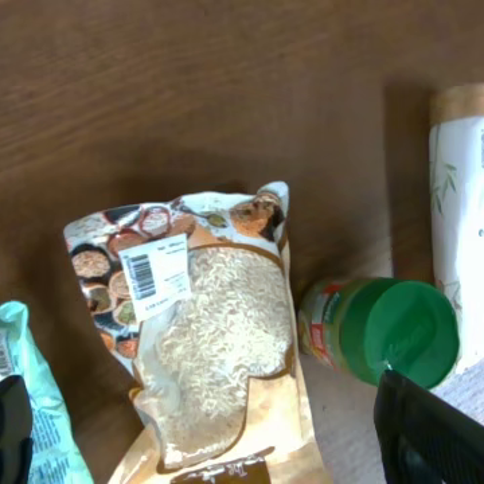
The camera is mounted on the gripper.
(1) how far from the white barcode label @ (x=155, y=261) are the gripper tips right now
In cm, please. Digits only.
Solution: 16.0
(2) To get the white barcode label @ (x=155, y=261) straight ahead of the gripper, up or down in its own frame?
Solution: down
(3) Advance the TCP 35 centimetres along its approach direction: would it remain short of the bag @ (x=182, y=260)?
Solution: No
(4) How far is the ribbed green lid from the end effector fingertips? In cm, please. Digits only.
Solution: 18.7
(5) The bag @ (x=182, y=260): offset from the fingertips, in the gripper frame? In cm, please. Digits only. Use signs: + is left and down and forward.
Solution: 1.4, 5.5, 16.5
